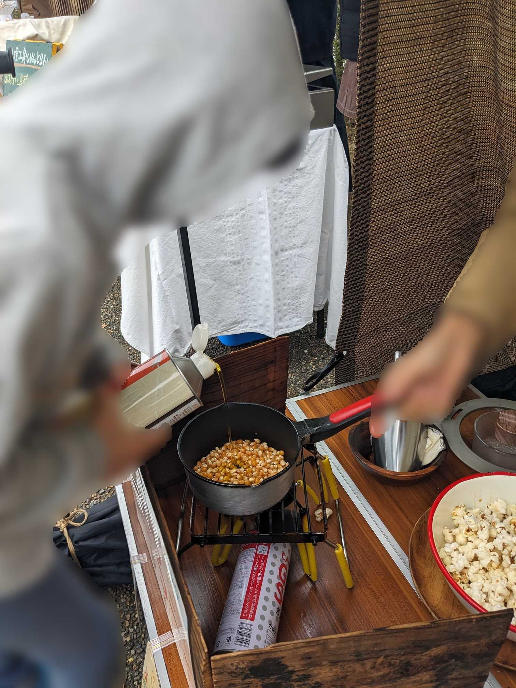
> distance camera the pot with corn kernels @ 250,464
Report lengths in inches. Just the number.
39.1
> How far does the camera sit from the stainless steel cup @ 401,444, in inches? Just the number.
40.7
> How far would I have to move to get from the stainless steel cup @ 401,444 to the wooden bowl @ 379,472 in a straight line, in inches? Just the number.
2.1
> What's the depth to the wooden bowl @ 379,472, in inches? Just the number.
41.1
> Any idea how far point 341,572 is from the pot with corn kernels @ 250,464, in inches? Just the number.
7.8
> So is point 56,82 further from the camera than 10 inches, would you say?
yes
> Could you work out the distance between point 56,82 and point 396,452, in inches? Just the number.
28.7
> Depth to point 396,452, please. Report lengths in inches. Just the number.
41.0
